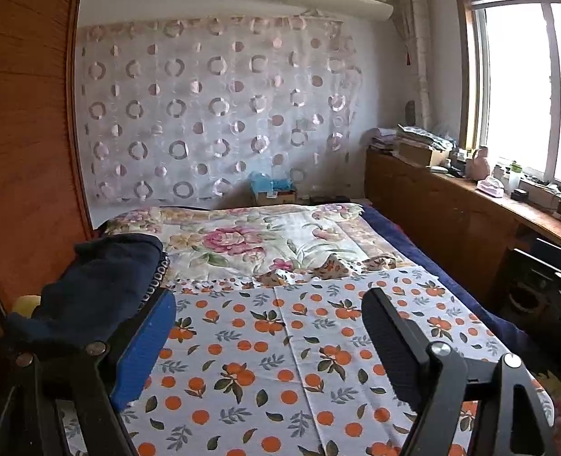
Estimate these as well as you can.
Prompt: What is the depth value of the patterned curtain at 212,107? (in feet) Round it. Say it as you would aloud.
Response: six feet

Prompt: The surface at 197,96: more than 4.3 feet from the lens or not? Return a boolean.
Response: true

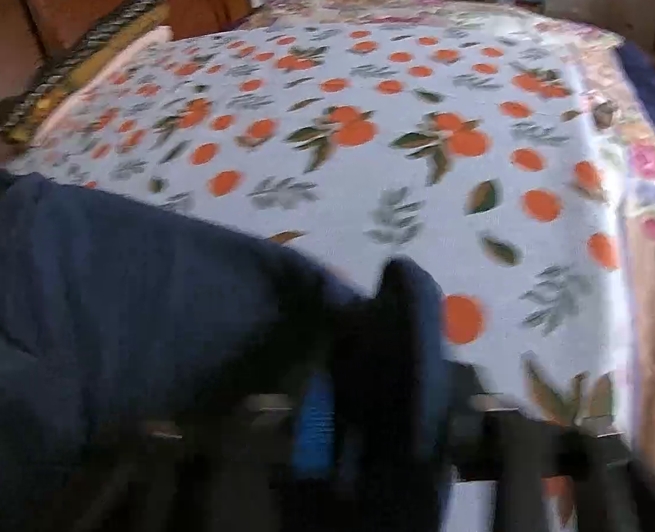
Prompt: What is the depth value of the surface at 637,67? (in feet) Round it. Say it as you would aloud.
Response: two feet

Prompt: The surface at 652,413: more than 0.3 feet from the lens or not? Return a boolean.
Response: true

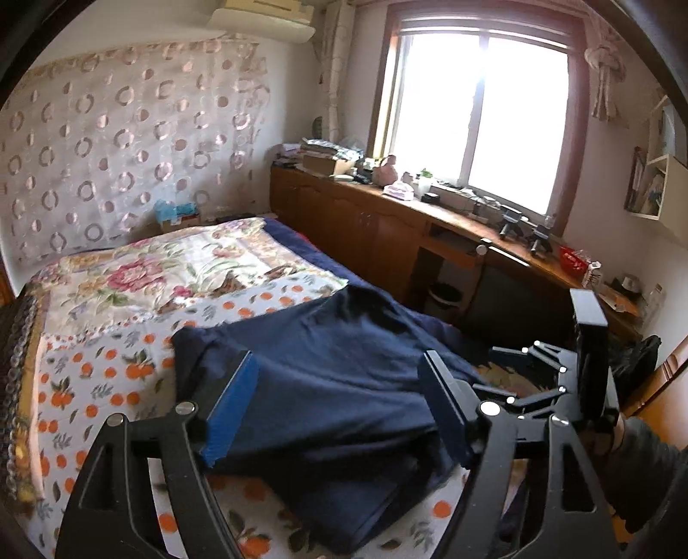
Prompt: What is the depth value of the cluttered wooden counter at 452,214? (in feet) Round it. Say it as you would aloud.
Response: five feet

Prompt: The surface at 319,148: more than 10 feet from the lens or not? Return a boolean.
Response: false

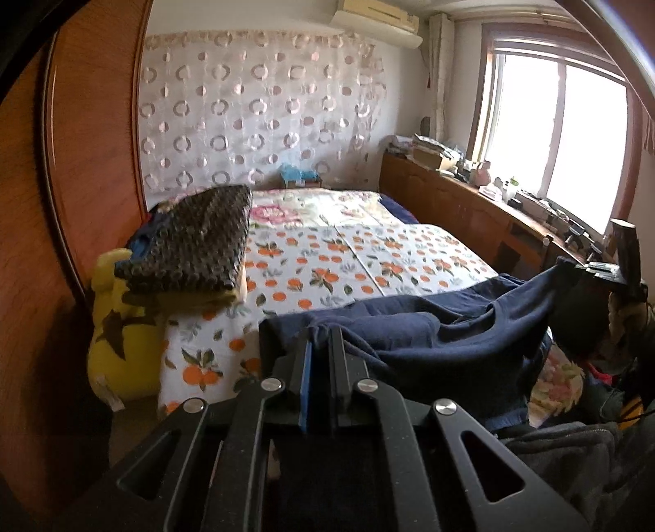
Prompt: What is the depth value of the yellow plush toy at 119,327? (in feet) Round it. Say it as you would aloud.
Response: one foot

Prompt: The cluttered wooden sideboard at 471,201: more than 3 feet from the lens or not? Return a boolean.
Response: true

